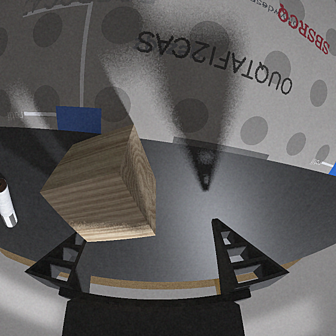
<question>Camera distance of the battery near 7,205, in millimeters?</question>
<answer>111 mm</answer>
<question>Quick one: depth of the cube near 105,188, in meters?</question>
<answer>0.060 m</answer>
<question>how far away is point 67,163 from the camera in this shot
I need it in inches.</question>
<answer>2.9 in</answer>
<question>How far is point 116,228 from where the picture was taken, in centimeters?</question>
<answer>7.6 cm</answer>
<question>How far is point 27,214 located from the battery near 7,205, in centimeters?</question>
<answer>3.1 cm</answer>
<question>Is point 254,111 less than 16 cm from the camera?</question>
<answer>yes</answer>
